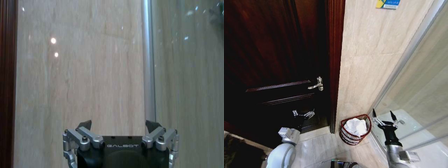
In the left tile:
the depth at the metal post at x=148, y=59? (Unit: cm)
55.0 centimetres
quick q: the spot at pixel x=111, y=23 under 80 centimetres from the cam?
yes
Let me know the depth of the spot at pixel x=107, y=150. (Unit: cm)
11.7 centimetres
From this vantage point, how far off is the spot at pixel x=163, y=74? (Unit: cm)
61.8 centimetres
